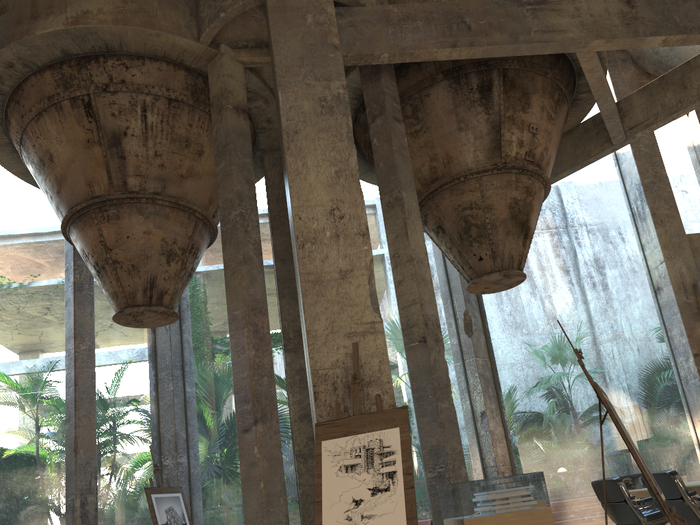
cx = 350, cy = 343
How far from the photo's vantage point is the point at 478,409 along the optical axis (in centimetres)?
1039

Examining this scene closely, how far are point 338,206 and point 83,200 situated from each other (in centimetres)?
389

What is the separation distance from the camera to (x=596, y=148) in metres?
9.34

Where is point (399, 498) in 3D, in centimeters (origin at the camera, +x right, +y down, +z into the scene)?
(31, 98, 380)

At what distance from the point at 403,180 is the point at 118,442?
40226mm

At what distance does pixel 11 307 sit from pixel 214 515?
2070 cm

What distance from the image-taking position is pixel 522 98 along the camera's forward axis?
7.67 meters

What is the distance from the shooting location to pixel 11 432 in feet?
121

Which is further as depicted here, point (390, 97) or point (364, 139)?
point (364, 139)

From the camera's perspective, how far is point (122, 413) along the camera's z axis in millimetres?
38019

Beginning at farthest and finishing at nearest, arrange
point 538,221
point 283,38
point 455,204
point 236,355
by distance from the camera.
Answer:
point 538,221 > point 455,204 > point 236,355 > point 283,38

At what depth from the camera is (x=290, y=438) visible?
41165mm

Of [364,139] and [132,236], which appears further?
[364,139]

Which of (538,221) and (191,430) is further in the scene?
(538,221)

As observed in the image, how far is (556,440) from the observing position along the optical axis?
146 feet

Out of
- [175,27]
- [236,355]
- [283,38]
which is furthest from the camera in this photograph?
[175,27]

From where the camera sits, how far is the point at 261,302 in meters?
6.45

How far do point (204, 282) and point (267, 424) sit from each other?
3820 centimetres

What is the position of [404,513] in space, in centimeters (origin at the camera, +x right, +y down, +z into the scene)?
(34, 106, 375)

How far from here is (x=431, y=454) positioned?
6.10 meters

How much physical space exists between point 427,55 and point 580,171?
2491cm

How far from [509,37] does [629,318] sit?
156 ft

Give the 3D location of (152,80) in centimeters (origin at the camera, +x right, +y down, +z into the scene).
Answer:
(-235, -313, 714)
